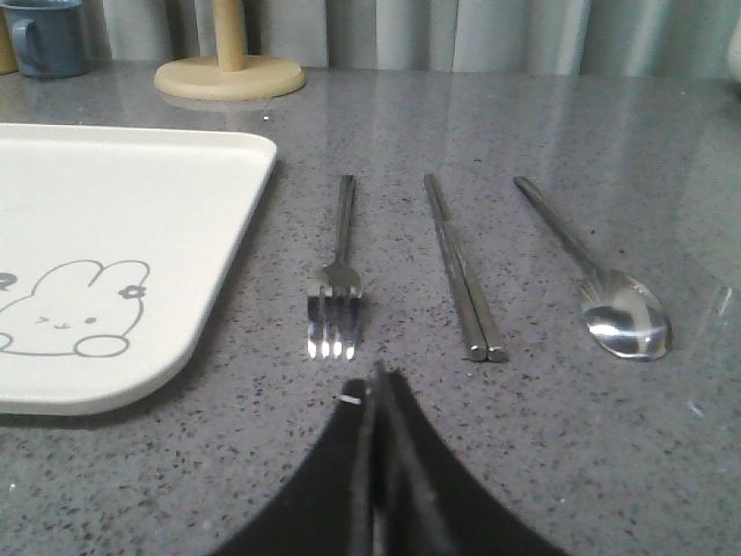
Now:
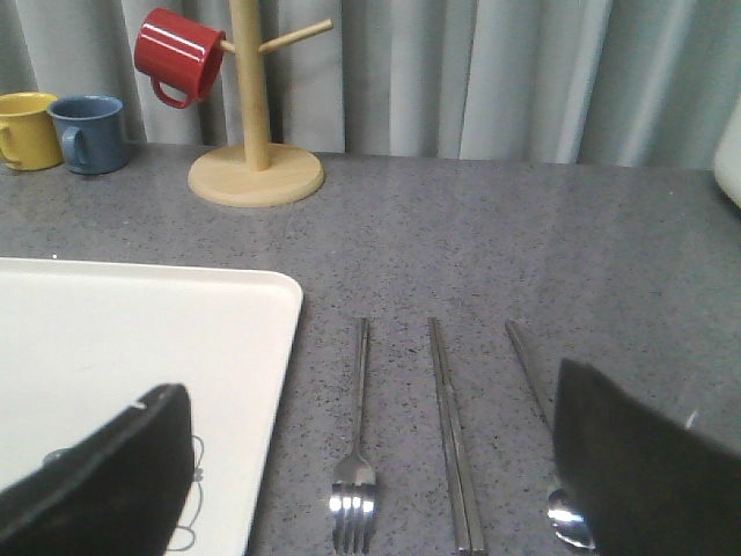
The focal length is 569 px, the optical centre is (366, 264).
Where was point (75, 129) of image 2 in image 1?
[28, 21]
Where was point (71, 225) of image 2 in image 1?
[17, 110]
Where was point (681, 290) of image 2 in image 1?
[709, 155]
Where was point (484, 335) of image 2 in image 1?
[489, 188]
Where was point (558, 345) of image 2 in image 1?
[576, 195]
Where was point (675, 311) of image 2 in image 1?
[705, 169]
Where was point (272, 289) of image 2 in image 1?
[243, 152]
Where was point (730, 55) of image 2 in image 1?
out of view
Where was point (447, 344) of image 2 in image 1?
[447, 195]
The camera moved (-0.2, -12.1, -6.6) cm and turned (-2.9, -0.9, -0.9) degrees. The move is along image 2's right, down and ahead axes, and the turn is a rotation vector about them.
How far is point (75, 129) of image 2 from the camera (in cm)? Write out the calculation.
In image 1: (28, 21)
Lens distortion: small
Without the rotation = (28, 21) rotated by (2.9, 0.9, 0.9) degrees = (36, -17)
Parallax in y = -17 - 129 = -146 px
Pixels from centre = -17 - 264 = -281 px
Depth = (focal length · move down - pixels from centre · move ahead) / parallax = (569 · (-12.1) - (-281) · (-6.6)) / (-146) = (-6884.9 - 1854.6) / (-146) = -8739.5 / (-146) = 59.9 cm
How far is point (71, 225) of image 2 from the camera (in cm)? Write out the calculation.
In image 1: (17, 110)
Lens distortion: small
Without the rotation = (17, 110) rotated by (2.9, 0.9, 0.9) degrees = (27, 75)
Parallax in y = 75 - 225 = -150 px
Pixels from centre = 75 - 264 = -189 px
Depth = (focal length · move down - pixels from centre · move ahead) / parallax = (569 · (-12.1) - (-189) · (-6.6)) / (-150) = (-6884.9 - 1247.4) / (-150) = -8132.3 / (-150) = 54.2 cm
